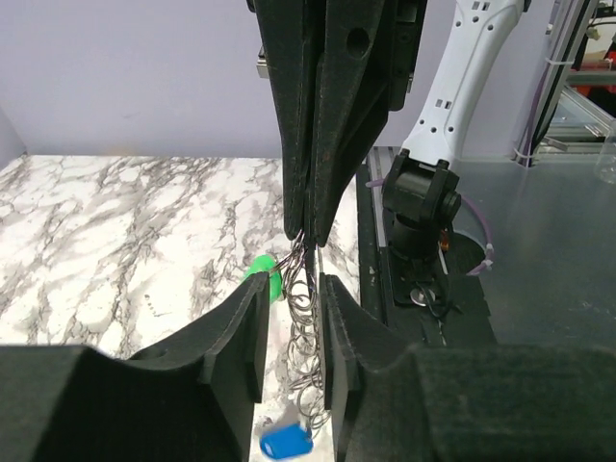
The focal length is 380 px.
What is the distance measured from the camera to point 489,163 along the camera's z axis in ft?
2.377

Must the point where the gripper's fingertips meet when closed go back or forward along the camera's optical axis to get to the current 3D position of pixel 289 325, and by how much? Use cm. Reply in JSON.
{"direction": "forward", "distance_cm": 29.8}

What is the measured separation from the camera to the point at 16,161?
775 millimetres

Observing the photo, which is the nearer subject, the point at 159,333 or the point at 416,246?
the point at 159,333

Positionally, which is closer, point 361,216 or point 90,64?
point 361,216

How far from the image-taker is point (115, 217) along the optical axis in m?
0.618

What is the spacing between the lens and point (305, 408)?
37.2 cm

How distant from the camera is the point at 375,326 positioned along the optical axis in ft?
0.300

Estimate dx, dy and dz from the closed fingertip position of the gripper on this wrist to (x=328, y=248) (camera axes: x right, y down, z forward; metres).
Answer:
(0.032, 0.000, 0.403)

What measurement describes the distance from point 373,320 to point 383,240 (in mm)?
479

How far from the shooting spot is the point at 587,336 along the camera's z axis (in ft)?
1.403

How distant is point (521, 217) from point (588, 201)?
0.442 ft

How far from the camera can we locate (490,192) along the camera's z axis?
0.653 m

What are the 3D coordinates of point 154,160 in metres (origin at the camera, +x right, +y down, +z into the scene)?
(-0.318, -0.153, 0.763)

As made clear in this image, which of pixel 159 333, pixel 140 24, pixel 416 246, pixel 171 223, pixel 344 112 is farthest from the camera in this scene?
pixel 140 24

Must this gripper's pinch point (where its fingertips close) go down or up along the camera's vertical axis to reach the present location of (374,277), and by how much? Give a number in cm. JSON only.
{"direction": "down", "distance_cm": 3.8}

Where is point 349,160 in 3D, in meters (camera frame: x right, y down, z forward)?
(0.018, -0.035, 0.177)

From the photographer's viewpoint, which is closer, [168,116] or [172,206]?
[172,206]

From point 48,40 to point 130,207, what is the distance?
0.346 m

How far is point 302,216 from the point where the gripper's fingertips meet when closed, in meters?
0.029

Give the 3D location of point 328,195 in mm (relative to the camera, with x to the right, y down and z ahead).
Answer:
(7, -16, 153)

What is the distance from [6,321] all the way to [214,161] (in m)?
0.430

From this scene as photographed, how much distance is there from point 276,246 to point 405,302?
0.661 ft

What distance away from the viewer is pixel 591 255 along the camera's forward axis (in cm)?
52.8

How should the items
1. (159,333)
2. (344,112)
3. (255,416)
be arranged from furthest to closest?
(159,333)
(255,416)
(344,112)

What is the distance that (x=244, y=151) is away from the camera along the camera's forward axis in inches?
30.95

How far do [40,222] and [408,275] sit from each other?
1.925ft
